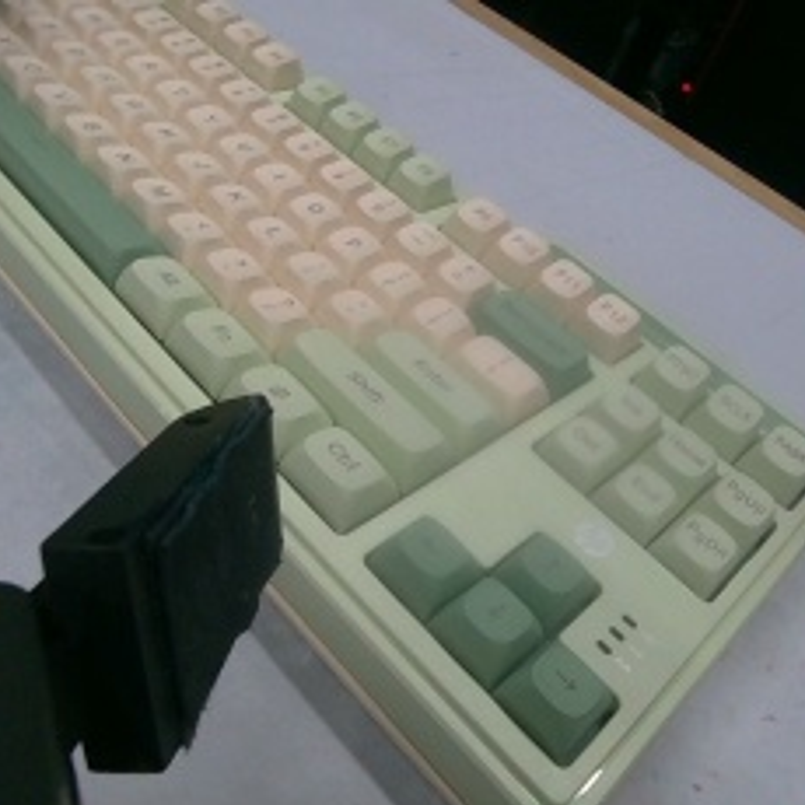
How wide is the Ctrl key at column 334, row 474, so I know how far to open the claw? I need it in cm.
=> 1.6 cm
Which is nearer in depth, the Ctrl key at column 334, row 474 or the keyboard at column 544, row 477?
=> the Ctrl key
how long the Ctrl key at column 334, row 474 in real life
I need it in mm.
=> 23 mm
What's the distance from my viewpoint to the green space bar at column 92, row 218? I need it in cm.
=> 20.1 cm
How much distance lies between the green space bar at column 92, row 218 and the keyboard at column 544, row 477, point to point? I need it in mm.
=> 138 mm
